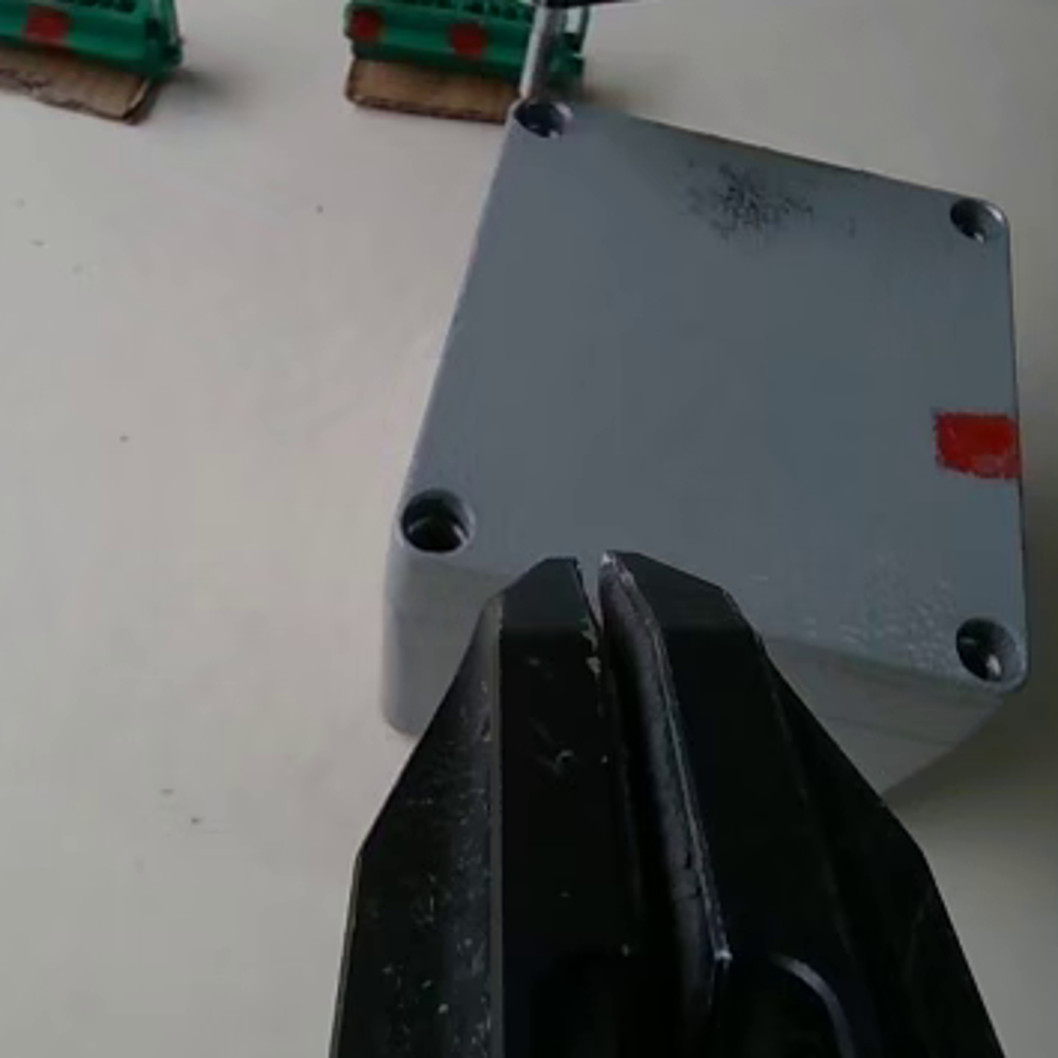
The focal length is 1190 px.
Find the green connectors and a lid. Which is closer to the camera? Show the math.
Green connectors: pixel (40, 22), depth ≈ 22.6 cm
Lid: pixel (751, 384), depth ≈ 14.6 cm
Comparison: 14.6 < 22.6
Answer: lid
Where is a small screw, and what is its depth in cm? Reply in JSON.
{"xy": [542, 55], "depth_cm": 20.3}
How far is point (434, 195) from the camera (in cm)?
23.3
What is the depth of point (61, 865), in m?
0.163
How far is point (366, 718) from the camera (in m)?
0.178
